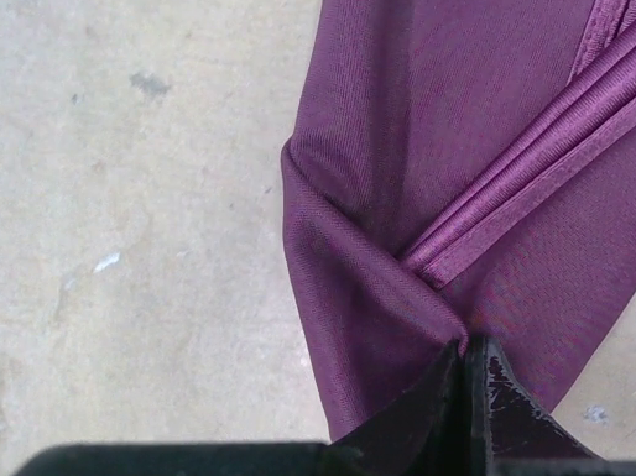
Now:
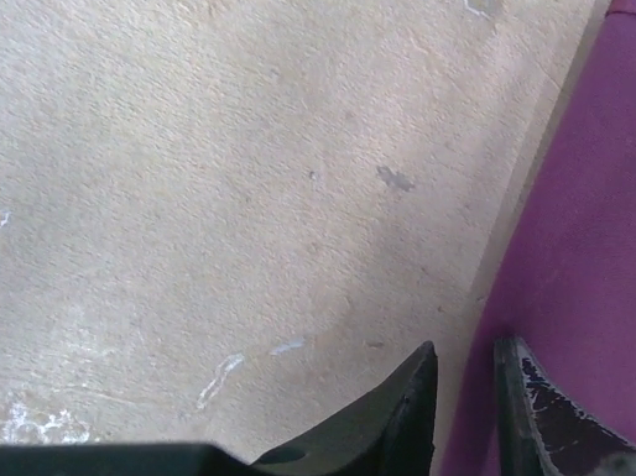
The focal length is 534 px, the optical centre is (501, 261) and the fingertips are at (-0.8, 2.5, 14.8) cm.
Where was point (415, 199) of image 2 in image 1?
[175, 101]
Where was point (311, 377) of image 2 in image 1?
[134, 289]
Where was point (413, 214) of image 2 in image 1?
[178, 116]
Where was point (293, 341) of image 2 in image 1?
[110, 257]
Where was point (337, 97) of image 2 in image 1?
[72, 14]
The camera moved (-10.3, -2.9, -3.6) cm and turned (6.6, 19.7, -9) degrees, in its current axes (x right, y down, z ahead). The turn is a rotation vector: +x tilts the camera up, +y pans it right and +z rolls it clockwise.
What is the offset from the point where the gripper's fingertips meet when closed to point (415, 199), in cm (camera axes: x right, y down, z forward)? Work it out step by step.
Same point in image 1: (175, 101)
Lens distortion: small
With the camera's turn undone = (175, 101) rotated by (-6.6, -19.7, 9) degrees = (-97, 46)
Parallax in x = -97 - 415 = -512 px
Pixels from centre = -97 - 501 = -598 px
Depth = (focal length * move right - pixels from centre * move ahead) / parallax = (534 * (-10.3) - (-598) * (-3.6)) / (-512) = (-5500.2 - 2152.8) / (-512) = -7653 / (-512) = 14.9 cm
Right of the camera = (x - centre x) * depth / focal length = (415 - 501) * 14.9 / 534 = -2.4 cm
Down from the camera = (y - centre y) * depth / focal length = (199 - 261) * 14.9 / 534 = -1.7 cm
Offset = (right, down, depth) - fingertips = (-2.4, -1.7, 14.9) - (-0.8, 2.5, 14.8) = (-1.6, -4.2, 0.1) cm
Between the fingers? no
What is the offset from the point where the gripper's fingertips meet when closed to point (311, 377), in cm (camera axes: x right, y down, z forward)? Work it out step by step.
Same point in image 1: (134, 289)
Lens distortion: small
With the camera's turn undone = (134, 289) rotated by (-6.6, -19.7, 9) degrees = (-250, 275)
Parallax in x = -250 - 311 = -561 px
Pixels from centre = -250 - 501 = -751 px
Depth = (focal length * move right - pixels from centre * move ahead) / parallax = (534 * (-10.3) - (-751) * (-3.6)) / (-561) = (-5500.2 - 2703.6) / (-561) = -8203.8 / (-561) = 14.6 cm
Right of the camera = (x - centre x) * depth / focal length = (311 - 501) * 14.6 / 534 = -5.2 cm
Down from the camera = (y - centre y) * depth / focal length = (377 - 261) * 14.6 / 534 = 3.2 cm
Offset = (right, down, depth) - fingertips = (-5.2, 3.2, 14.6) - (-0.8, 2.5, 14.8) = (-4.4, 0.7, -0.2) cm
Between the fingers? maybe
